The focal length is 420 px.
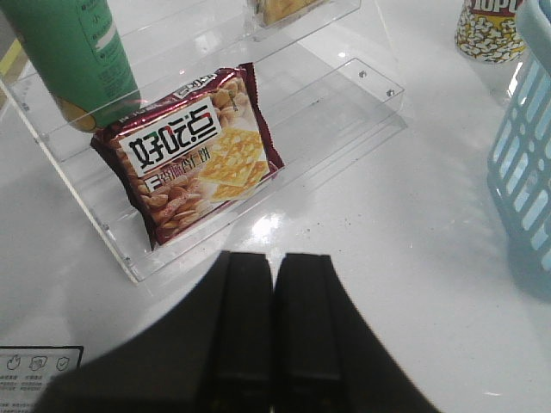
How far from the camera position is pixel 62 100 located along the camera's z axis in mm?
324

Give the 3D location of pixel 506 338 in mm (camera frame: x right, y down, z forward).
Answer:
(185, 122, 342)

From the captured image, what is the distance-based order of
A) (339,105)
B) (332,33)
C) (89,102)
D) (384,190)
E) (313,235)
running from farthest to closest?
(332,33), (339,105), (384,190), (313,235), (89,102)

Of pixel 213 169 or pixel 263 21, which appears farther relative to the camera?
pixel 263 21

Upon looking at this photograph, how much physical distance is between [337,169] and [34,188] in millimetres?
318

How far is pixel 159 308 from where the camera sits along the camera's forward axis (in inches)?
14.33

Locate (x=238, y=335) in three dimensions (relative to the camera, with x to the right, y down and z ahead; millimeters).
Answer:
(-7, 28, 81)

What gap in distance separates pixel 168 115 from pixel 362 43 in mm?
348

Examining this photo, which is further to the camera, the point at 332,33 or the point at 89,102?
the point at 332,33

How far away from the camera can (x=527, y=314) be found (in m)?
0.353

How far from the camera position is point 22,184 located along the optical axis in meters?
0.448

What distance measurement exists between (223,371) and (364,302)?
31.1 centimetres

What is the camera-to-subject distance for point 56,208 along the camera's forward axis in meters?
0.429

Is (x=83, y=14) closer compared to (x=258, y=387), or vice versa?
(x=258, y=387)

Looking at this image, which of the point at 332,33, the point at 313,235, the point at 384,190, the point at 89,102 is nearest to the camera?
the point at 89,102

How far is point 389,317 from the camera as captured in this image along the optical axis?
35.5 centimetres

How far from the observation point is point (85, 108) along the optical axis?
328 millimetres

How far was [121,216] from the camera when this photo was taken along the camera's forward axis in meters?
0.420

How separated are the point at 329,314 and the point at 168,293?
31.0cm

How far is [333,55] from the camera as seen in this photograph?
1.845 ft

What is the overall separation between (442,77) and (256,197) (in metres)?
0.288

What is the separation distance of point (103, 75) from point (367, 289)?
0.275 m

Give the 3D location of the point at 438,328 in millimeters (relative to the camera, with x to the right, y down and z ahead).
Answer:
(133, 115, 348)
